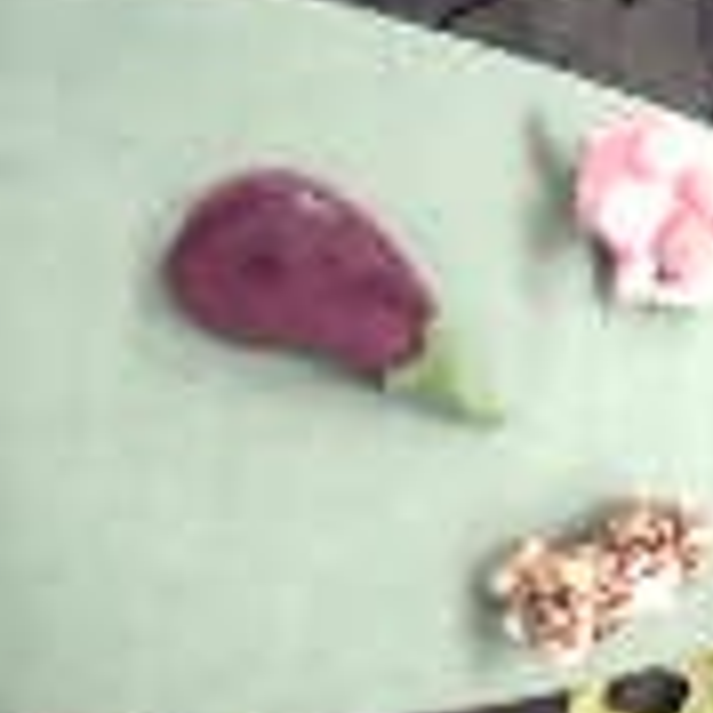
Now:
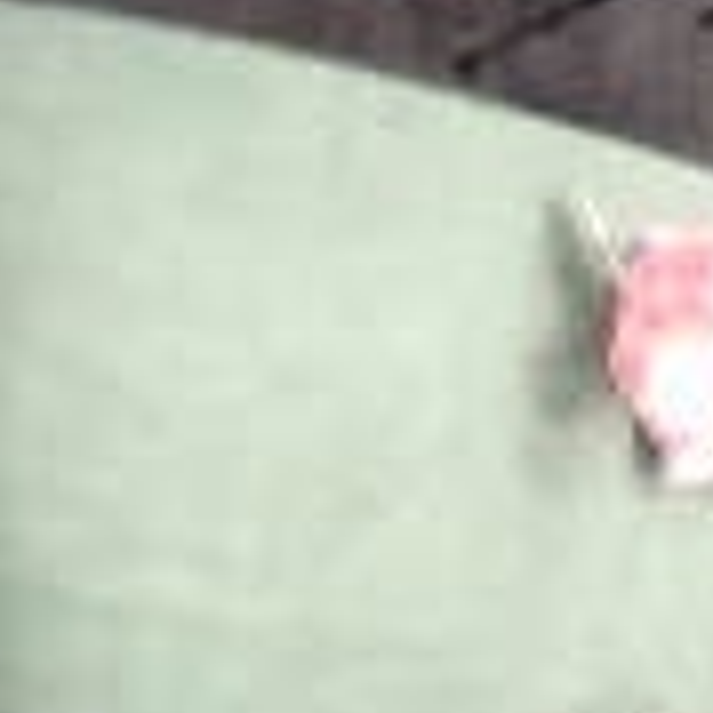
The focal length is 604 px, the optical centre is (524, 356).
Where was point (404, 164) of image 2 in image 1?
[429, 83]
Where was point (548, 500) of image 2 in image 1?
[535, 316]
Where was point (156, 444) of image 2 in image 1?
hidden
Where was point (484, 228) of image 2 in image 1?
[482, 128]
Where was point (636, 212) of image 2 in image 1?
[588, 117]
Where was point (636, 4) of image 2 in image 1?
out of view
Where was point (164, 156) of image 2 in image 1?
[270, 68]
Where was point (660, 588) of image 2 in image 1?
[615, 390]
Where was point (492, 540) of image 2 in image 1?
[497, 341]
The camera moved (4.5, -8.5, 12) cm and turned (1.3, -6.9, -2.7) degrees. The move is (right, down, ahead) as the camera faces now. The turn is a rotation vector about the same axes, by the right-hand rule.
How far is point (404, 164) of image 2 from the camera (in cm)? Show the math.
Same point in image 1: (429, 83)
Lens distortion: too large to triangulate
Estimated depth ≈ 25.9 cm
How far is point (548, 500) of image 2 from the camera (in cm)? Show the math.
Same point in image 1: (535, 316)
Lens distortion: small
With the camera's turn undone = (535, 316) rotated by (-1.3, 6.9, 2.7) degrees = (610, 332)
Parallax in y = 332 − 500 = -168 px
Pixels from centre = 332 − 356 = -24 px
Depth = (focal length × move down − pixels from centre × move ahead) / parallax = (604 × (-8.5) − (-24) × 12) / (-168) = (-5134 − (-288)) / (-168) = -4846 / (-168) = 28.8 cm
